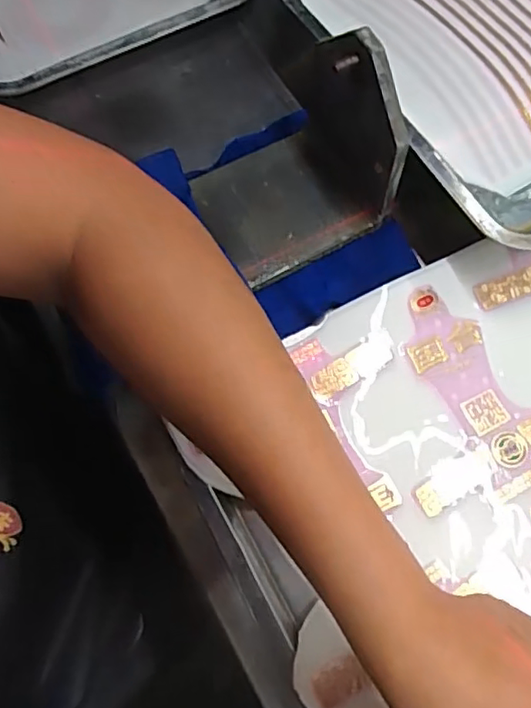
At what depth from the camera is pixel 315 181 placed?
0.448 m

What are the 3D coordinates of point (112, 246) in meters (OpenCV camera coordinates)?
(-0.061, -0.044, 0.251)

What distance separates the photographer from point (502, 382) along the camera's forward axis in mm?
392

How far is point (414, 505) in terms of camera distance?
0.370 meters

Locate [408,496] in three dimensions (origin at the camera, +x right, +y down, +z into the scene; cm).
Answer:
(9.1, 8.9, 37.1)

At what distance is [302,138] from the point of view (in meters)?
0.460

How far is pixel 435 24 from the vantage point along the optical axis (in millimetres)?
449

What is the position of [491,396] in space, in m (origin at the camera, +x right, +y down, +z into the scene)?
(0.151, 0.028, 0.389)

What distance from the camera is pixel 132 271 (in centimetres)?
25.5

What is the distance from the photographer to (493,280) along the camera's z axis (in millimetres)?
410

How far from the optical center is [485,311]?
405 millimetres

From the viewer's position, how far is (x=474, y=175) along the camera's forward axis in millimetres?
399

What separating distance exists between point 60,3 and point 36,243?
432 mm
